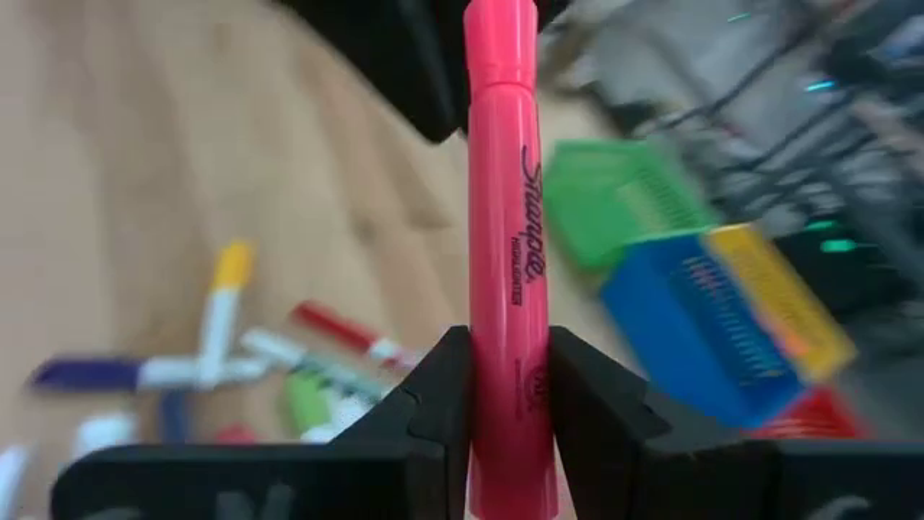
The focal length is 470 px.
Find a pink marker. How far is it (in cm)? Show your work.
Pixel: (504, 217)
Edges: (470, 261), (545, 258)
Apparent span = √((545 − 470)² + (261 − 258)²) = 75 px
True span ≈ 1.6 cm
Distance = focal length × true span / apparent span = 470 × 1.6 / 75 = 10.0 cm
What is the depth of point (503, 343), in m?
0.093
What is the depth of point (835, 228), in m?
2.354
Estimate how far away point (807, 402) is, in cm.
39.1
